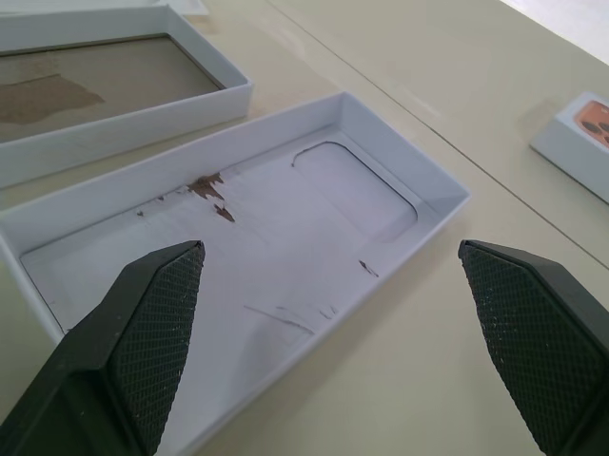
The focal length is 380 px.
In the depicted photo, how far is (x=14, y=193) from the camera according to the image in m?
0.157

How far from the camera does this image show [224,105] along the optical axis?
213 millimetres

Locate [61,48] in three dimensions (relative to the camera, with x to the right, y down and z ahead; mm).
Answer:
(-147, -111, 229)

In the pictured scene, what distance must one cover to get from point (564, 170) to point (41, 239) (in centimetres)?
34.0

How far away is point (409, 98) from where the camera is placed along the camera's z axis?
0.305 metres

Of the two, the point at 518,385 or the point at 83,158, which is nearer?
the point at 518,385

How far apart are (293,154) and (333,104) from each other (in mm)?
40

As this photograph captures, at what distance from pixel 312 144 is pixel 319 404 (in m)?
0.154

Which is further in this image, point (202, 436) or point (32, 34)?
point (32, 34)

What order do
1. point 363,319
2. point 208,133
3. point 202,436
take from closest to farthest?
1. point 202,436
2. point 363,319
3. point 208,133

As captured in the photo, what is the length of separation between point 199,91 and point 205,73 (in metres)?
0.020

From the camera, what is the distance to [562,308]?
0.065m

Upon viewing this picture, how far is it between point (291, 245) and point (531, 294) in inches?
4.72

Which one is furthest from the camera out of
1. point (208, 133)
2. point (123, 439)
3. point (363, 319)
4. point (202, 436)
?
point (208, 133)

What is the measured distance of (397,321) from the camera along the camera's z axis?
0.166 meters

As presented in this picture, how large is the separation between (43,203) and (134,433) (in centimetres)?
11.0

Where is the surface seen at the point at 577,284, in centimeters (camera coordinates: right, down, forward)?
(5.2, 1.1, 6.9)

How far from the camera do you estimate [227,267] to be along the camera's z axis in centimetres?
16.4

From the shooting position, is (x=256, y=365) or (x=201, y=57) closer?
(x=256, y=365)

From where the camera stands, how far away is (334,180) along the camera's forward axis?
0.724 ft

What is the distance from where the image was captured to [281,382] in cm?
13.5

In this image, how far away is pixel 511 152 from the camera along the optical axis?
0.290m

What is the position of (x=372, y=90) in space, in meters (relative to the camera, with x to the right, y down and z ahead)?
(0.058, -0.110, 0.297)
